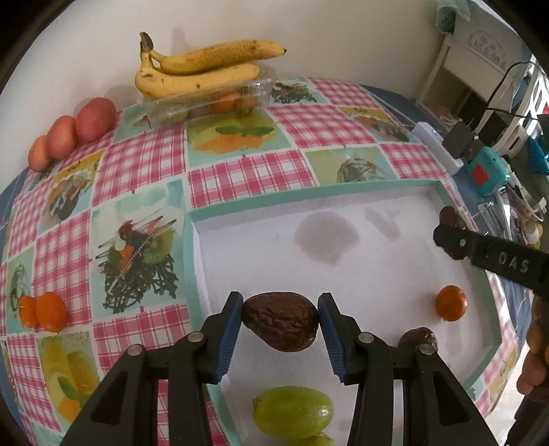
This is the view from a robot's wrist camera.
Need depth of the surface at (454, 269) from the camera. 18.2 cm
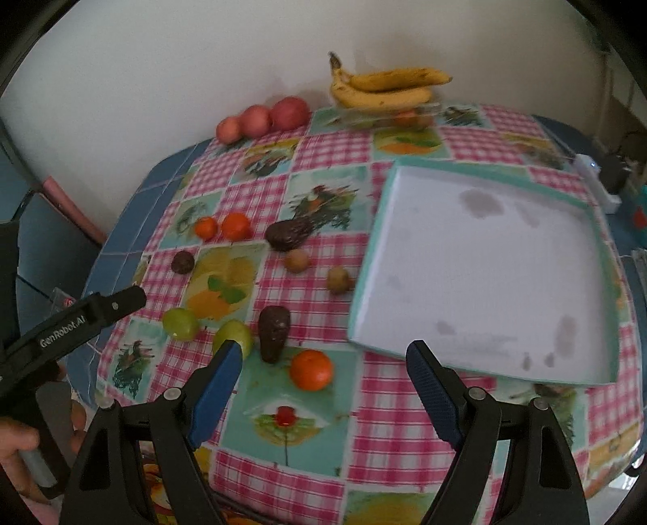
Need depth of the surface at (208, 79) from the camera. 41.4 cm
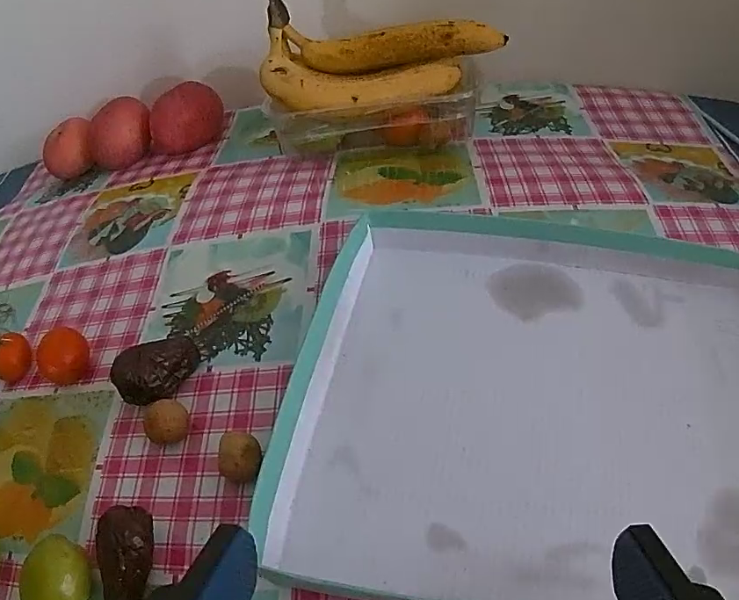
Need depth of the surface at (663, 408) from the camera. 25.2 cm
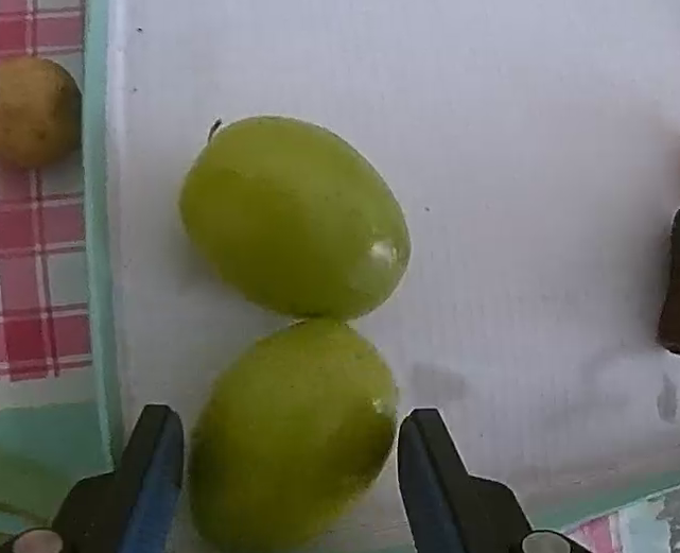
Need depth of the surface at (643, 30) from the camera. 22.4 cm
